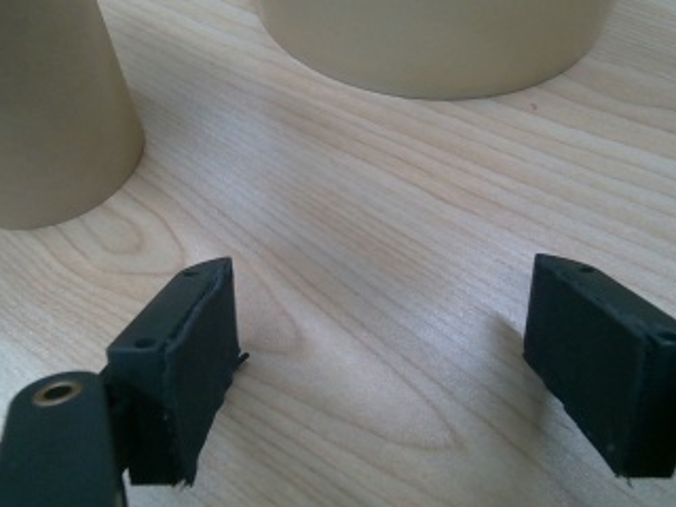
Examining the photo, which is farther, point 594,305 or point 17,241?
point 17,241

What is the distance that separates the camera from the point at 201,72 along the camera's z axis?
0.155 meters

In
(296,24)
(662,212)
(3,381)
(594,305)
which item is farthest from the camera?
(296,24)

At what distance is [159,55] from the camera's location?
160mm

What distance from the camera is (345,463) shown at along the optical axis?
0.094 meters

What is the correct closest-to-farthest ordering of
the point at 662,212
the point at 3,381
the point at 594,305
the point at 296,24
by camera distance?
the point at 594,305 → the point at 3,381 → the point at 662,212 → the point at 296,24

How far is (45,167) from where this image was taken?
0.109 meters

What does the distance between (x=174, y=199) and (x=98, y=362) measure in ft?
0.155

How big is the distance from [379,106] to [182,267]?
0.257ft

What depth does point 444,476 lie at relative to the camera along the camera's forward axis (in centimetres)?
9.3

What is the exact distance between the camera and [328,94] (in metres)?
0.150

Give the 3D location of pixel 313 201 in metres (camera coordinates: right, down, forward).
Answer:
(-0.007, -0.014, 0.128)

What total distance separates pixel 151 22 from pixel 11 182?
93 mm

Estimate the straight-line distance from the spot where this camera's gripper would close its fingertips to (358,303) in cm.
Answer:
0.8

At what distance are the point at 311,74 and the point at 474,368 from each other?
107mm

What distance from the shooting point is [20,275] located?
117 mm

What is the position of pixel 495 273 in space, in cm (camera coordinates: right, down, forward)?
(4.0, 0.5, 11.6)

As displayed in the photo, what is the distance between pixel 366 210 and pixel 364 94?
0.152 ft

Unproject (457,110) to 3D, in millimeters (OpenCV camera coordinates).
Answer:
(38, -45, 145)

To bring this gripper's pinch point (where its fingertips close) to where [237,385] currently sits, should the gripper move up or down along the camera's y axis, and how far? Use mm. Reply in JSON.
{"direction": "down", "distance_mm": 23}

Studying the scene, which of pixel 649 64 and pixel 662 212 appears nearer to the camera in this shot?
pixel 662 212

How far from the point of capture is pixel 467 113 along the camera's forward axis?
145 millimetres

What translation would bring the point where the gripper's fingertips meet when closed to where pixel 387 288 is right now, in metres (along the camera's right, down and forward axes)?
(0.002, 0.002, 0.002)

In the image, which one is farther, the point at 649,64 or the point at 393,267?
the point at 649,64

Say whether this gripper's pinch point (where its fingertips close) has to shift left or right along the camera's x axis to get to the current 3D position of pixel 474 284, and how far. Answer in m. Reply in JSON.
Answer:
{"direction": "right", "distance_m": 0.024}

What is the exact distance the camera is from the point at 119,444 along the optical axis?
58mm

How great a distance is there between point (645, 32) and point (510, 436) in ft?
0.513
